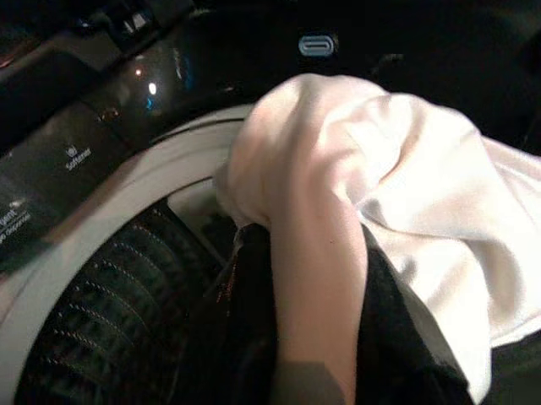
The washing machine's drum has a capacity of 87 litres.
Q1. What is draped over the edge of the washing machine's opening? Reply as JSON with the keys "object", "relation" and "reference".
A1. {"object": "pale cream cloth", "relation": "draped over", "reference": "edge of the washing machine's opening"}

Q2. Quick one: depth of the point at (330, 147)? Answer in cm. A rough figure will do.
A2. 9cm.

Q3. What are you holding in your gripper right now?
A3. A pale cream cloth

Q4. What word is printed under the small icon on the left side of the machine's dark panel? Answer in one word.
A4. Softener

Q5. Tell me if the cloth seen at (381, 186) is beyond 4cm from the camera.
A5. Yes.

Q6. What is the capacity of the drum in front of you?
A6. The drum has a capacity of 87 litres.

